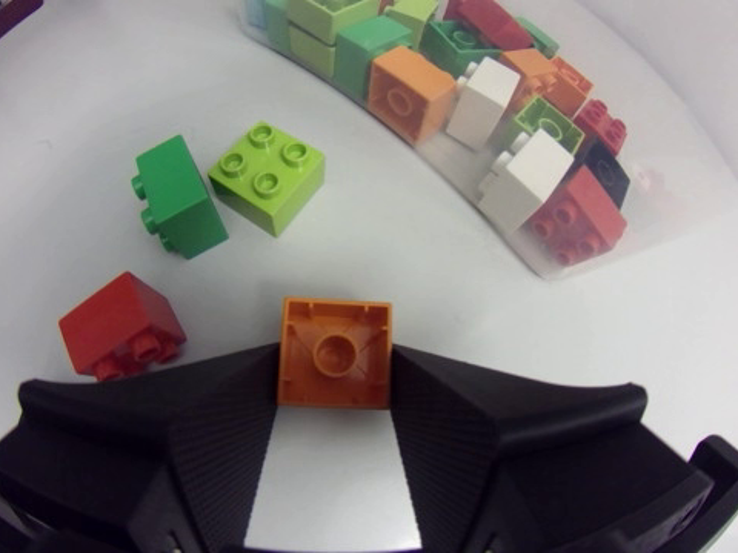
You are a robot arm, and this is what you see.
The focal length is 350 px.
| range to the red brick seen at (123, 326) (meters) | 0.08 |
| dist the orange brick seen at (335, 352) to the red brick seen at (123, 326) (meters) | 0.07 |
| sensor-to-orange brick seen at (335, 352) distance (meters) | 0.12 |
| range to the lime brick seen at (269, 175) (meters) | 0.11 |
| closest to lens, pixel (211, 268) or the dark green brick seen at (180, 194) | dark green brick seen at (180, 194) |
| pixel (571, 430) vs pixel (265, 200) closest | pixel (571, 430) |
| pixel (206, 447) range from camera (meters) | 0.06 |
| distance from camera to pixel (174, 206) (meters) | 0.09 |
